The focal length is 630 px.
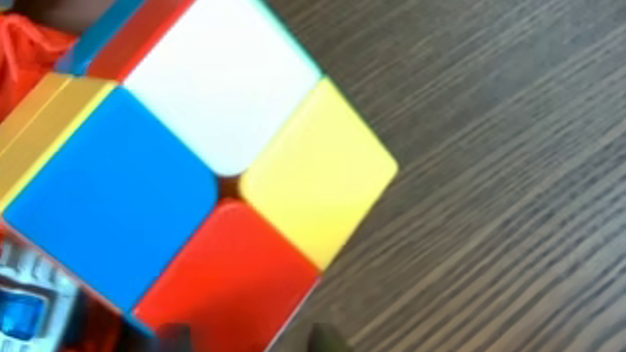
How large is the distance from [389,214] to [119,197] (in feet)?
0.466

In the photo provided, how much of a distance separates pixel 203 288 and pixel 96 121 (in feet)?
0.094

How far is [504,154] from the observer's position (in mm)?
223

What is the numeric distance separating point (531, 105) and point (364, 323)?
0.310ft

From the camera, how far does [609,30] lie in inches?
9.05

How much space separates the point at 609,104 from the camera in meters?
0.229

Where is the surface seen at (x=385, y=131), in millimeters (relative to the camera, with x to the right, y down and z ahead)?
(24, -16, 218)

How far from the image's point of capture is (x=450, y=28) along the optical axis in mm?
223

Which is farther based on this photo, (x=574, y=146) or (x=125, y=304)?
(x=574, y=146)

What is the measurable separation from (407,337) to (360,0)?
11.5 cm

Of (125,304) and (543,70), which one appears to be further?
(543,70)

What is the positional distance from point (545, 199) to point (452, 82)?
0.167ft

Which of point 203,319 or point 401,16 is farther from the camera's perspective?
point 401,16

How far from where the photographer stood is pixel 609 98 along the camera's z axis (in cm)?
22.9

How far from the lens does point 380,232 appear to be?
0.217 metres

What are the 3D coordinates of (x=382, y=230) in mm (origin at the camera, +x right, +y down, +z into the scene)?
(23, 18, 217)

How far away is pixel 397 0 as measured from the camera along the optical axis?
0.220 m

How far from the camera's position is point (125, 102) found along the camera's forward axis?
84 mm

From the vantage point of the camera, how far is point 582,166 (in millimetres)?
227

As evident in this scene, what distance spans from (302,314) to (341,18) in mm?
101

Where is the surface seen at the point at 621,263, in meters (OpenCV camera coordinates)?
(0.104, 0.029, 0.227)
